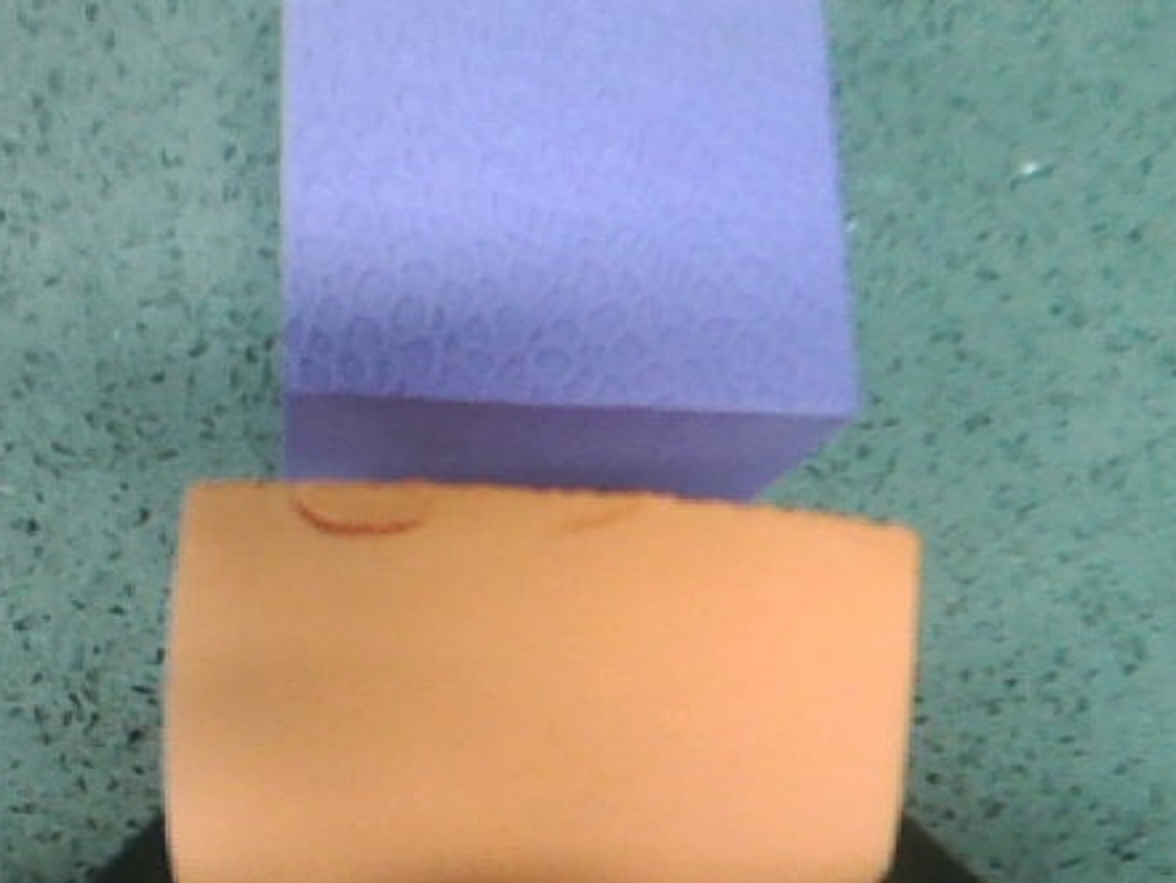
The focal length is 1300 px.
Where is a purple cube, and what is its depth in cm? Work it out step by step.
Location: (564, 241)
Endpoints: (286, 249), (844, 249)
Span in pixels = 844 - 286 = 558 px
True span: about 5.9 cm
Distance from the camera = focal length * true span / span in pixels = 1300 * 5.9 / 558 = 13.7 cm
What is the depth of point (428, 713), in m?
0.097
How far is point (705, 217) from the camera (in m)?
0.140
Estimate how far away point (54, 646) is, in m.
0.175
